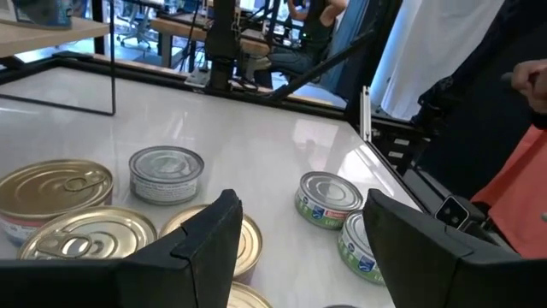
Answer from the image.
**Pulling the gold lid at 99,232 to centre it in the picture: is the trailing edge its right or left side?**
left

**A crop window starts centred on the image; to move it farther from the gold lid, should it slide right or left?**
right

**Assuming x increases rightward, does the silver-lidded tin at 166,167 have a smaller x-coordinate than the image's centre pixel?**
yes

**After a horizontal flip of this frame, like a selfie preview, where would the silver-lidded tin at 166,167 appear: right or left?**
right

